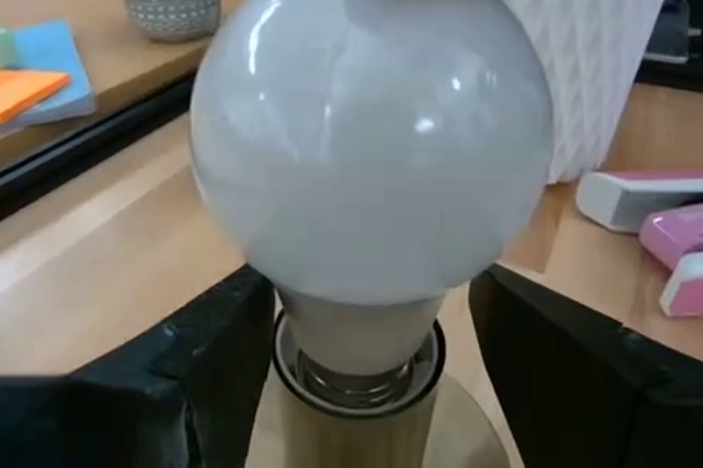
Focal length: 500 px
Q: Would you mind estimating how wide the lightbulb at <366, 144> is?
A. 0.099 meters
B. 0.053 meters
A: B.
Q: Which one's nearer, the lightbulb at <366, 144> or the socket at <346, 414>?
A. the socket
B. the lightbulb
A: B.
